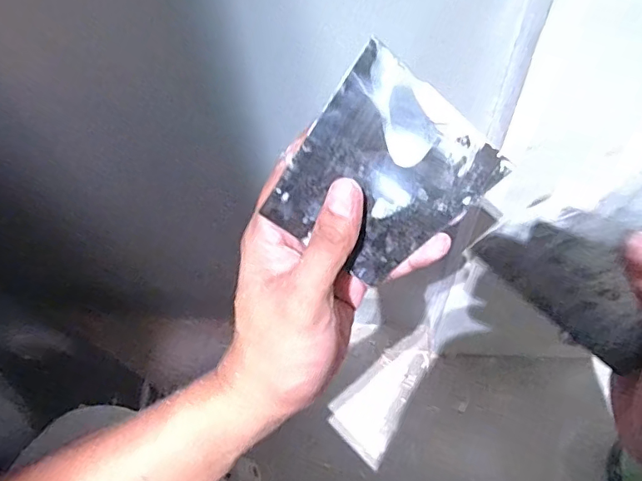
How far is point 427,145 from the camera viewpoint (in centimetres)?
24.7

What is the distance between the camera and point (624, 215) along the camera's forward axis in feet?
0.767

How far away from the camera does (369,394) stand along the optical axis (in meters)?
0.851

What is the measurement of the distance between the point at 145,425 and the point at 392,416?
2.040 ft

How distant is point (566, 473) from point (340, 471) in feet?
1.150

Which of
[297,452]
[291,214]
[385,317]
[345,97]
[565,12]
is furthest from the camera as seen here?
[385,317]

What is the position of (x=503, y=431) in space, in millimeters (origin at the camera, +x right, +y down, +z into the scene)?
(298, 312, 820)

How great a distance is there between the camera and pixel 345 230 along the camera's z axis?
0.248 metres

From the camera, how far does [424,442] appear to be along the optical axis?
2.692 ft

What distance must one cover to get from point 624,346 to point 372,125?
16.8 centimetres

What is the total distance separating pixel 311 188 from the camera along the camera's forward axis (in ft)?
0.832

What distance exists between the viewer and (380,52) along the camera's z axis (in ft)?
0.739

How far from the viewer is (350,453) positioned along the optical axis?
0.806m

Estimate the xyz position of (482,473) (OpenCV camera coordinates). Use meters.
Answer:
(0.257, 0.371, 0.800)

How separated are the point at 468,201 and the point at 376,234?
5.1cm

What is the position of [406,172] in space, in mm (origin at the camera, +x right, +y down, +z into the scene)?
(43, -34, 253)

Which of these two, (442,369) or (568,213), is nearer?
(568,213)

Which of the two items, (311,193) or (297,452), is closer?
(311,193)

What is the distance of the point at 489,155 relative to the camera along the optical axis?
25.3 cm

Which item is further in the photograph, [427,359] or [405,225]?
[427,359]

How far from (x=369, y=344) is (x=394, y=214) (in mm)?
665

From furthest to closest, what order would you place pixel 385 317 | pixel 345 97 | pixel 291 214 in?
pixel 385 317, pixel 291 214, pixel 345 97

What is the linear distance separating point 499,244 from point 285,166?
0.379ft
